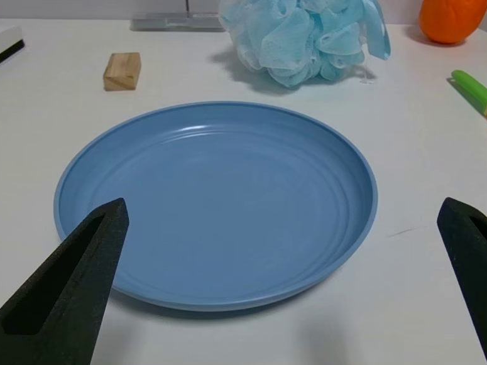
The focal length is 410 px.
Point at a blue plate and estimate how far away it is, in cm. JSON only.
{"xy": [244, 183], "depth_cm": 29.0}
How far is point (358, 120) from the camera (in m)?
0.369
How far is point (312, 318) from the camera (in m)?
0.217
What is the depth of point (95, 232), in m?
0.103
